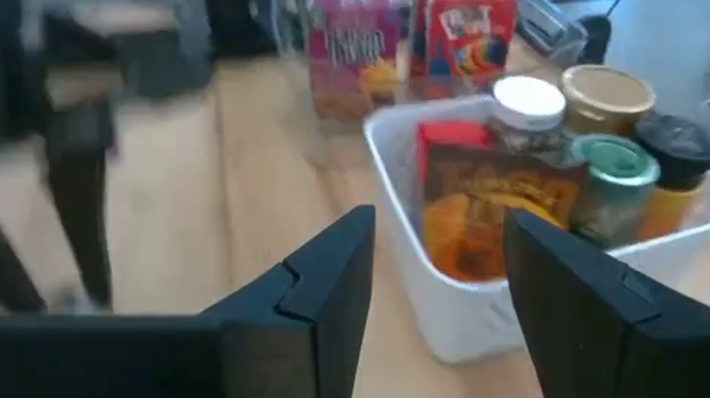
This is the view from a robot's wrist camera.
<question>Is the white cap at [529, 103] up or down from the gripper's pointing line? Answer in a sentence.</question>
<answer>In gripper coordinates, pointing straight at the white cap at [529, 103] requires the gripper to move down.</answer>
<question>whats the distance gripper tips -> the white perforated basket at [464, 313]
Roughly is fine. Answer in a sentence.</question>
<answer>The distance from the fingertips to the white perforated basket at [464, 313] is 0.13 metres.</answer>
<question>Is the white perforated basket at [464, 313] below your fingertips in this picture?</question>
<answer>Yes.</answer>
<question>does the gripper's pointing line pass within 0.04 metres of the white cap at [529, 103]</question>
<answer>No</answer>
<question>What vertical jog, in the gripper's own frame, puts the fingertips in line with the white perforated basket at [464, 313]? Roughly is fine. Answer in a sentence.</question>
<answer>The up/down move of the end effector in its own frame that lines it up with the white perforated basket at [464, 313] is 0.10 metres down.</answer>
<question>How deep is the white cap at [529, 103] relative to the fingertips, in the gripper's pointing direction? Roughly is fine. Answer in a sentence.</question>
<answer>To be level with the white cap at [529, 103], the gripper must still advance 0.18 metres.</answer>
